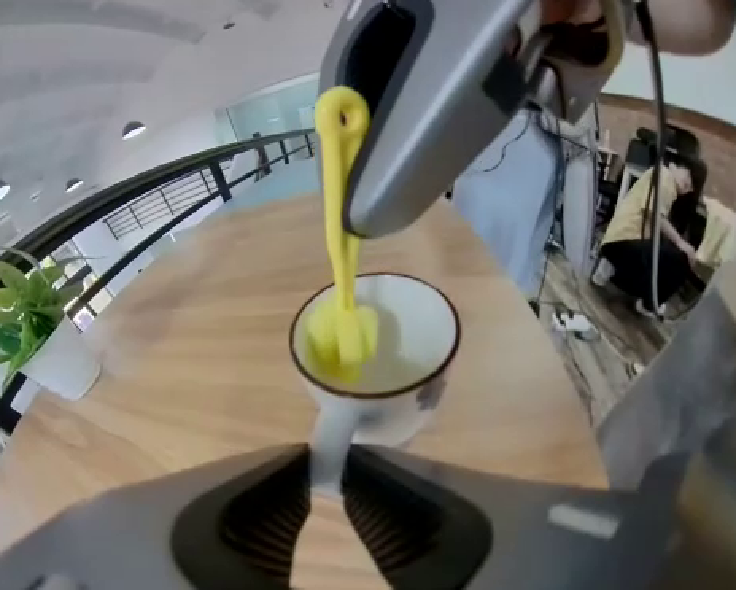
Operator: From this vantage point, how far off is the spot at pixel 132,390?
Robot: 188 mm or so.
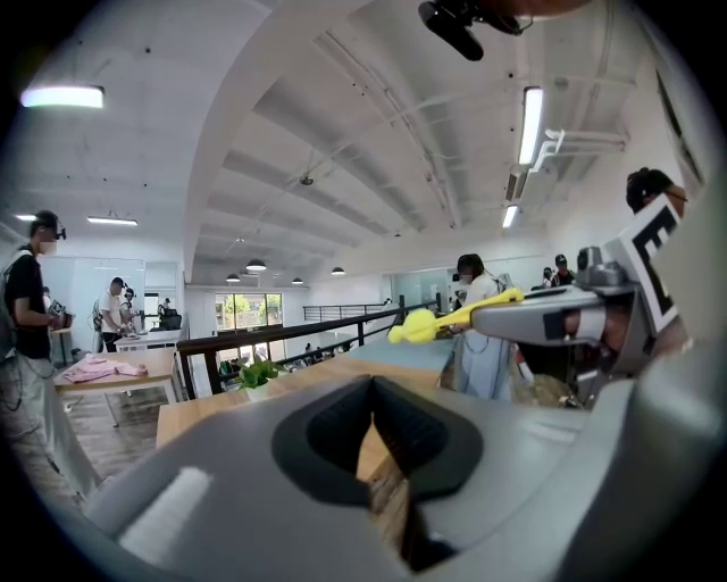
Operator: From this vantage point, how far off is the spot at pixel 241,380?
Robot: 603 mm or so.
